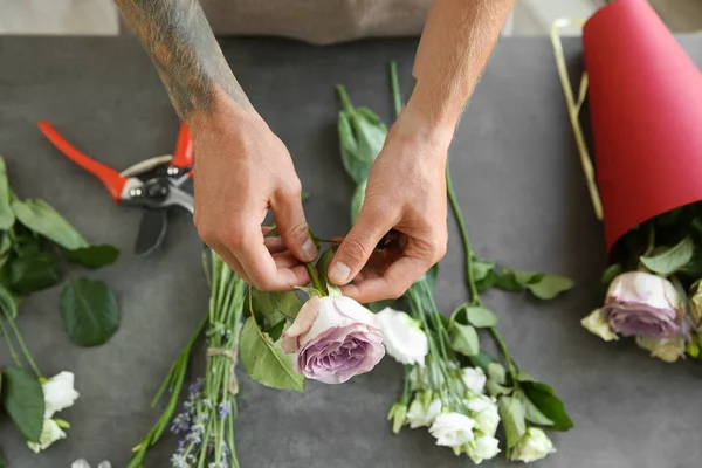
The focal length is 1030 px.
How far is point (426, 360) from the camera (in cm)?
98.2
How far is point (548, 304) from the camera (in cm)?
104.2
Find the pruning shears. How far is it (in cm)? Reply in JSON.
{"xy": [142, 184], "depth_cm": 104.5}
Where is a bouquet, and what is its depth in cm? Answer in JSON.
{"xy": [453, 344], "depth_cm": 98.8}
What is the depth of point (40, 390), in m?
0.98
